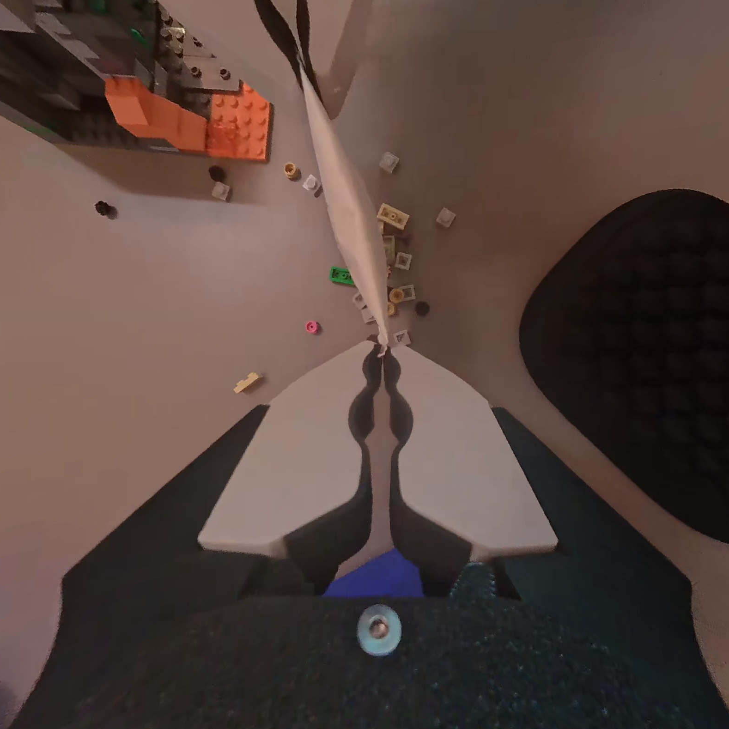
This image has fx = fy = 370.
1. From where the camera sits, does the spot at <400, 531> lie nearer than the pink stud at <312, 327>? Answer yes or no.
Yes.
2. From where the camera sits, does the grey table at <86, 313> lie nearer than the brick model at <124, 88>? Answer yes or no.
No.
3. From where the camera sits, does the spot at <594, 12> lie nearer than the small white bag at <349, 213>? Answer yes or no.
No.
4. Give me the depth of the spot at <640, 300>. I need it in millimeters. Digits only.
176
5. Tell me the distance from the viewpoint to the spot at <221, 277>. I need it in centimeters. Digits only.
22.1
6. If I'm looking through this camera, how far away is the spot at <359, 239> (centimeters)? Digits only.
11.3
